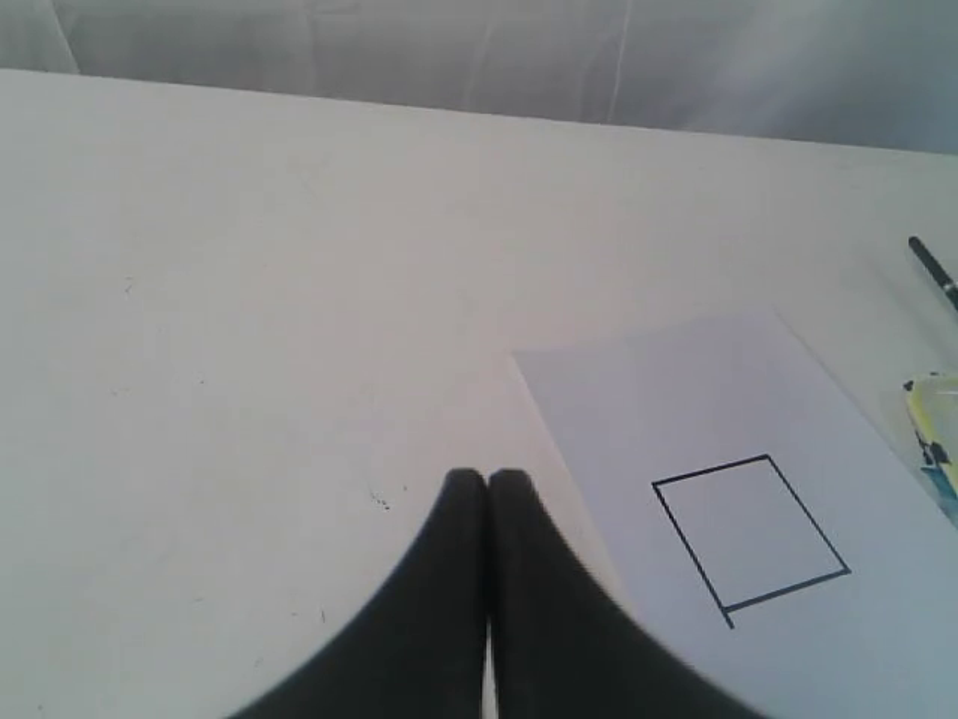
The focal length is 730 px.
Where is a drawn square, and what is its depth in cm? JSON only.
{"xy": [749, 531], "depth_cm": 42.4}
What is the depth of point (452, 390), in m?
0.480
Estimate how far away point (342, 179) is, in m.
0.642
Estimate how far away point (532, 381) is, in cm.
48.9
